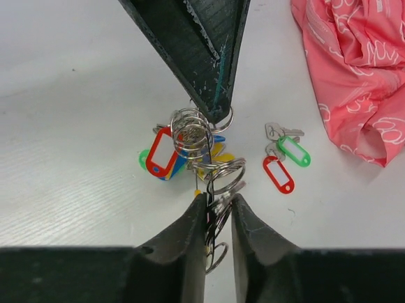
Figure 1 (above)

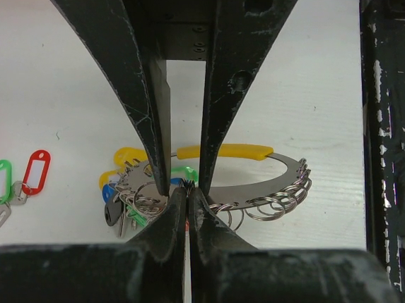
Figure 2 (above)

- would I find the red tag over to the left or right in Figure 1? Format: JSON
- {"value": "right"}
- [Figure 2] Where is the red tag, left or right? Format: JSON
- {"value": "left"}
